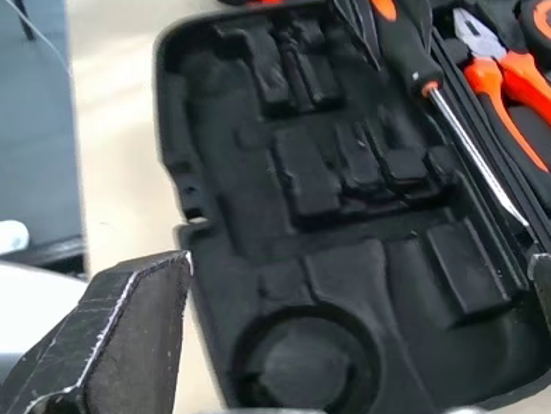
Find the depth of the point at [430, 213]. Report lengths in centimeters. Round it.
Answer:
Around 25 centimeters
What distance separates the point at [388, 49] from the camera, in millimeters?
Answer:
Around 294 millimeters
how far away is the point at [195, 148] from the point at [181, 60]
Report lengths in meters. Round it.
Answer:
Around 0.07 meters
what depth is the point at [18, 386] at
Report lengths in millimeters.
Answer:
Around 59 millimeters
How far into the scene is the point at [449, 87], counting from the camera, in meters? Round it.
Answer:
Around 0.29 meters
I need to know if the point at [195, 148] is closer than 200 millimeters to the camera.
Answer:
No
